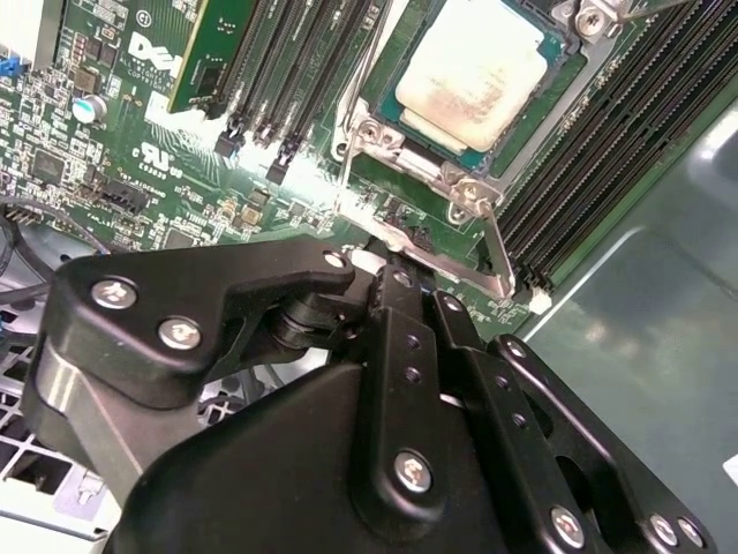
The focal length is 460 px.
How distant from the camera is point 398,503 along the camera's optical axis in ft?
0.19

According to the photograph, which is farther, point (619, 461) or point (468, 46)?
point (468, 46)

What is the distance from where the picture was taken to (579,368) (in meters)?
0.18

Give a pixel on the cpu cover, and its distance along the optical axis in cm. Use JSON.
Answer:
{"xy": [418, 162], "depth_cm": 17.8}

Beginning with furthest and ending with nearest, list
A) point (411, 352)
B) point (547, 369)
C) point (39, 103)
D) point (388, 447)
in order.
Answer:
point (39, 103) > point (547, 369) > point (411, 352) > point (388, 447)

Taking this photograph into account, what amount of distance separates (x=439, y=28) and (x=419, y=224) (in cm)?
7.7

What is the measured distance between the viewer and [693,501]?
12.6 cm

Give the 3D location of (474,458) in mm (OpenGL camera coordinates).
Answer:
(19, -32, -80)

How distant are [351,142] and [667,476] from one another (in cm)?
15.2

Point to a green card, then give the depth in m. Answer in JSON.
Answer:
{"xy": [209, 52], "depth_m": 0.141}

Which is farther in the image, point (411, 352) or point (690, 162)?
point (690, 162)

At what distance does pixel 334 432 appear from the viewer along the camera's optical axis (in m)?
0.07

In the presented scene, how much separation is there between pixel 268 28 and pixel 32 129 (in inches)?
4.09

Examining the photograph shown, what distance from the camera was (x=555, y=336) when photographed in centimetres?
20.6

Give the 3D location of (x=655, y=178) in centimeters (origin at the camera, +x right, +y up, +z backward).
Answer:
(11.8, 3.9, -18.5)

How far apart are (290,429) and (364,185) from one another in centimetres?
13.7

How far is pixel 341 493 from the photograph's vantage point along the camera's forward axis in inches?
2.43

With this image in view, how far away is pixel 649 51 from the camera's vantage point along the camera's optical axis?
0.526 ft

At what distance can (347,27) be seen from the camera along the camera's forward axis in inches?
6.18
